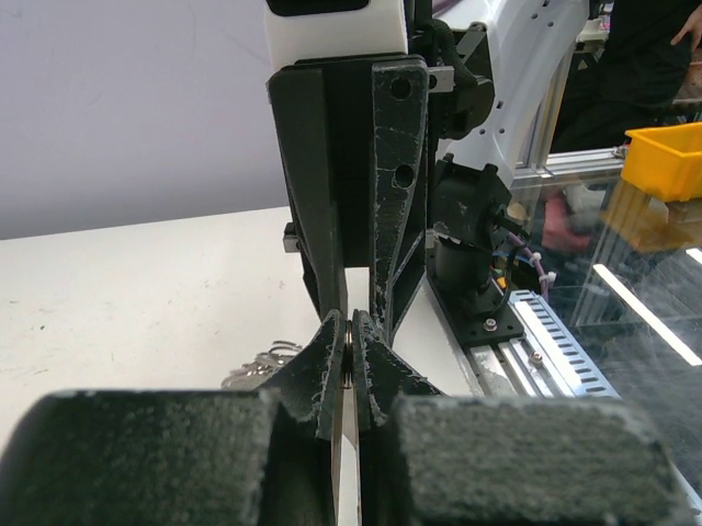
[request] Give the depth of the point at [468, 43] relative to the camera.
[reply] 29.9cm
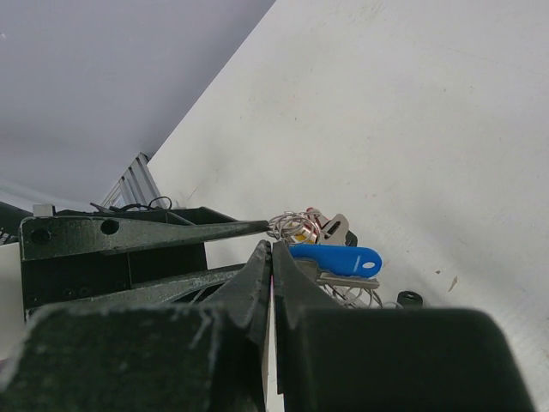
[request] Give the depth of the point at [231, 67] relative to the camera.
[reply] 69.3cm
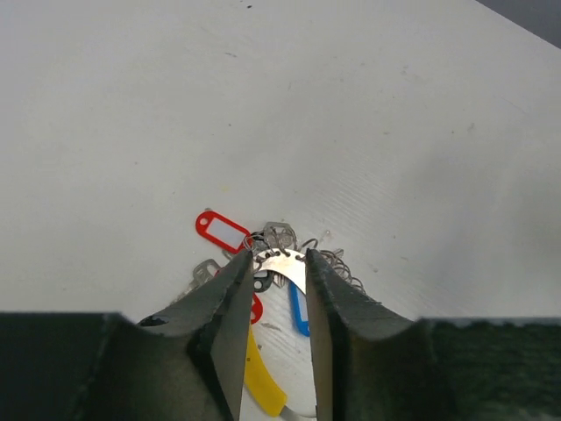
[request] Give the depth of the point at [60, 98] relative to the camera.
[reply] 29.9cm
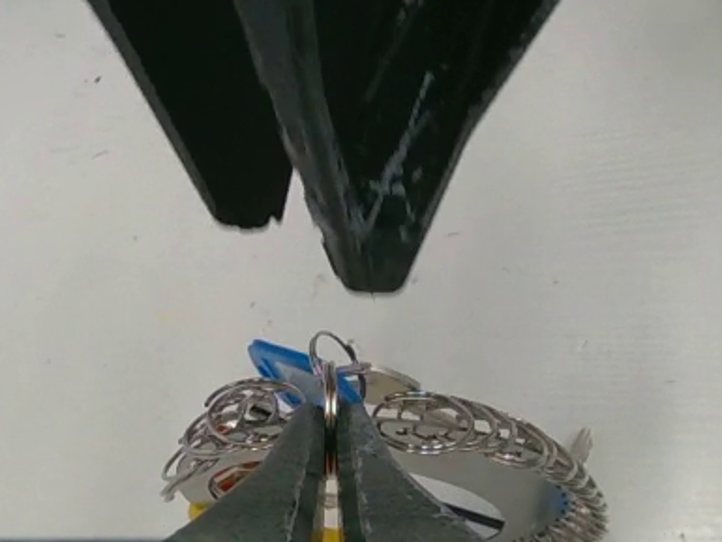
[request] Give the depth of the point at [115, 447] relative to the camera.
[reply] 37.3cm
